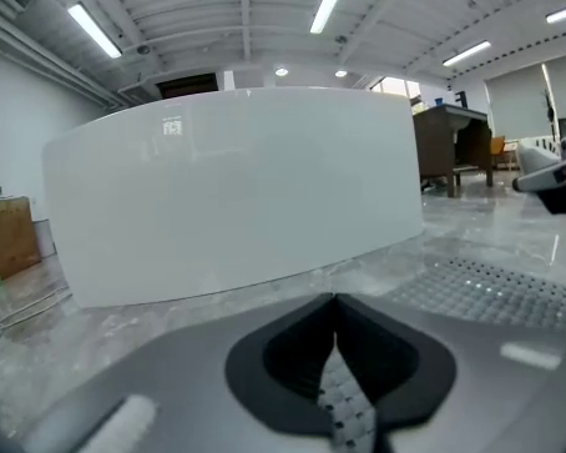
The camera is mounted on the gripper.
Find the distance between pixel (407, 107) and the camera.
0.506m.
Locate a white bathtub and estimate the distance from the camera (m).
(238, 194), 0.509m
